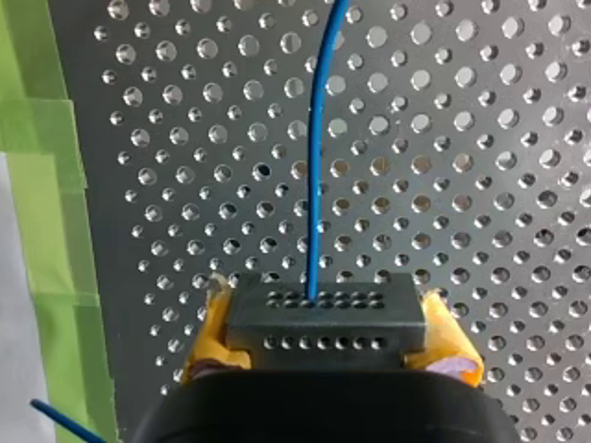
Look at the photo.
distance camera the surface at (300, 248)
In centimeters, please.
29.5
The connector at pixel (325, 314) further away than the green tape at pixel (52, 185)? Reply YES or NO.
NO
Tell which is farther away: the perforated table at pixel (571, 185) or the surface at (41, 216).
surface at (41, 216)
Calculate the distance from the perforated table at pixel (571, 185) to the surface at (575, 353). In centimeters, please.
9.4
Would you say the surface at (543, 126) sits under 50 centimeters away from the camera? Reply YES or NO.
YES
